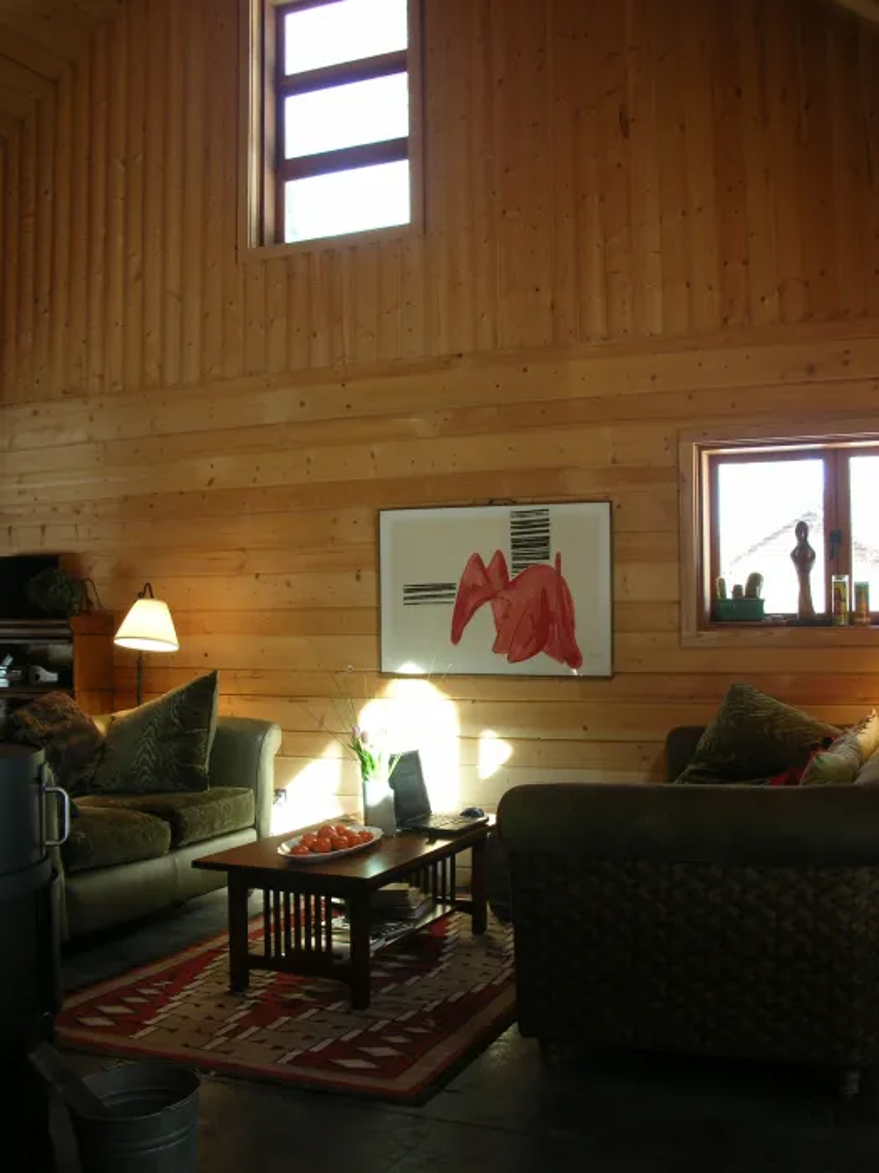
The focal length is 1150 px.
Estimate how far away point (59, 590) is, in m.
6.008
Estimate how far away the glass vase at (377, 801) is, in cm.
432.8
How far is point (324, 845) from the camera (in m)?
3.913
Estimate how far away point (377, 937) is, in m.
3.965
